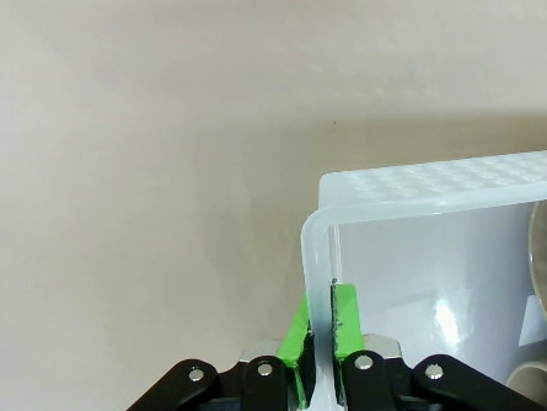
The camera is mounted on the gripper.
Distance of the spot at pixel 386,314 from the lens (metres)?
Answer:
0.227
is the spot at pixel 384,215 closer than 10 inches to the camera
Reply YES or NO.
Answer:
YES
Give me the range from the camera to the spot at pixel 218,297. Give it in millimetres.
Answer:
245
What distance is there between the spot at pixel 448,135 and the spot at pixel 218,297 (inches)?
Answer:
5.9
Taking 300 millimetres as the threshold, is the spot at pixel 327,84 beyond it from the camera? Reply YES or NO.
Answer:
NO
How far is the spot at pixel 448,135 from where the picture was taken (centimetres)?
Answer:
20.0
